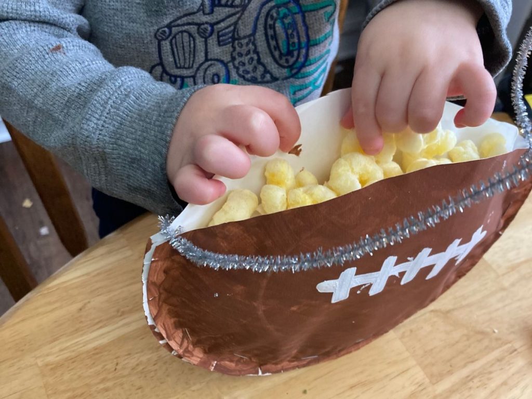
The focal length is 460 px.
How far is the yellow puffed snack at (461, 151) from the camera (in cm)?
30.1
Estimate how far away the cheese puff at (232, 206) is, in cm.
26.4
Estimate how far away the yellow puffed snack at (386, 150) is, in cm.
29.6
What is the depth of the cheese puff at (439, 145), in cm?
29.7
